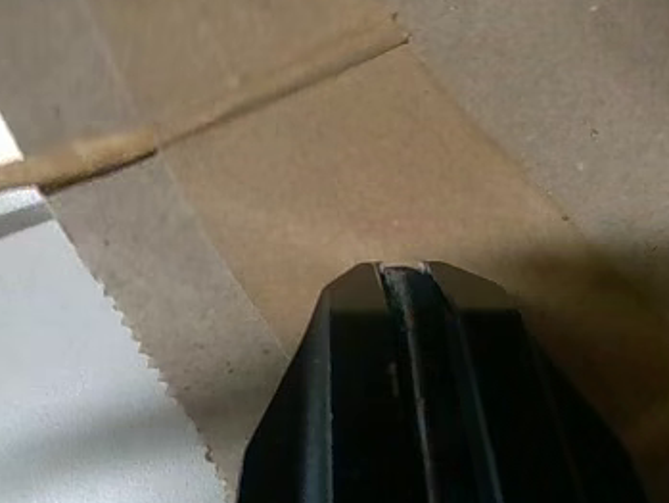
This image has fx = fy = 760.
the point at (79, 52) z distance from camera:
12 cm.
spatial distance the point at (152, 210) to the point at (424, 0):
5 cm.
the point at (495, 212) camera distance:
11 cm.
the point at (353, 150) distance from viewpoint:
11 cm.
